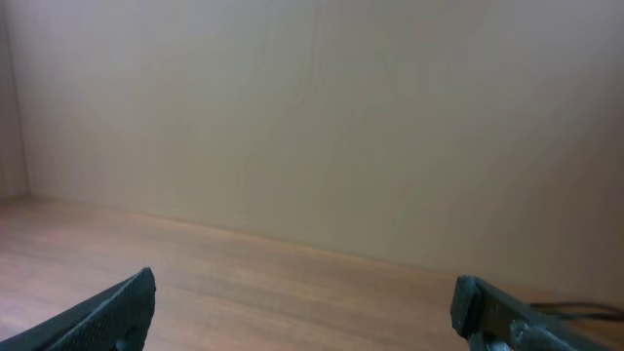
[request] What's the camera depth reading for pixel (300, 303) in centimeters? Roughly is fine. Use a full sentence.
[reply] Pixel (300, 303) appears at a camera distance of 49 centimeters.
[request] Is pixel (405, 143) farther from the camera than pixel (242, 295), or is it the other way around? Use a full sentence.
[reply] Given pixel (405, 143) and pixel (242, 295), the farther one from the lens is pixel (405, 143).
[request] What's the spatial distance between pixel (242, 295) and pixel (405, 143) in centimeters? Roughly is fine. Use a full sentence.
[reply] A string stretched from pixel (242, 295) to pixel (405, 143) would measure 39 centimeters.
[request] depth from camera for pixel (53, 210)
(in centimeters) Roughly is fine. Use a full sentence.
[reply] The estimated depth of pixel (53, 210) from the camera is 79 centimeters.
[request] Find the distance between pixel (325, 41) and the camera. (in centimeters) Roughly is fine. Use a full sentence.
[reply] As far as I can tell, pixel (325, 41) is 59 centimeters from the camera.
